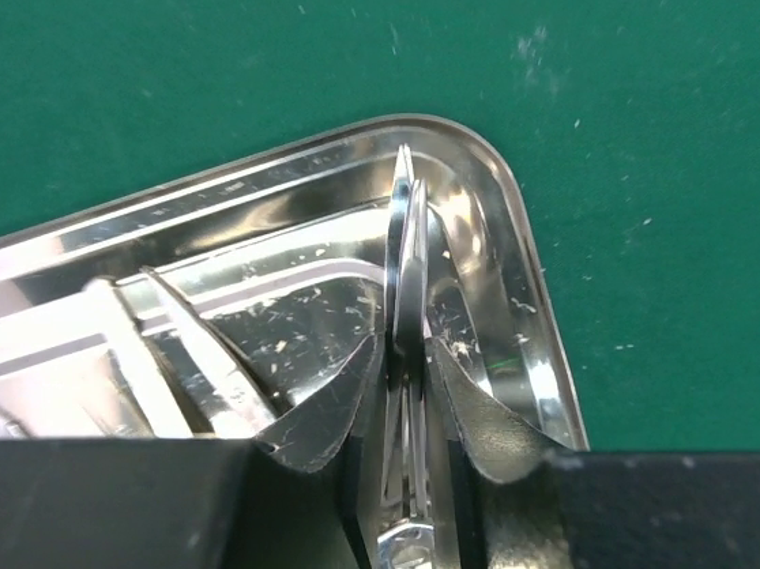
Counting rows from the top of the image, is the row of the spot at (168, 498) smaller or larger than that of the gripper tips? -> Larger.
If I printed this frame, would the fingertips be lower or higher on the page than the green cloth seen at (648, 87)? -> Lower.
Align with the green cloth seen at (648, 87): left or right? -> Right.
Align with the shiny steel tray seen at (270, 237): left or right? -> Left.
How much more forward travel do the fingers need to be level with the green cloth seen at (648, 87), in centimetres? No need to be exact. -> Roughly 6 cm.
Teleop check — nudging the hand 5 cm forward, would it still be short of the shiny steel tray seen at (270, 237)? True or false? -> False.
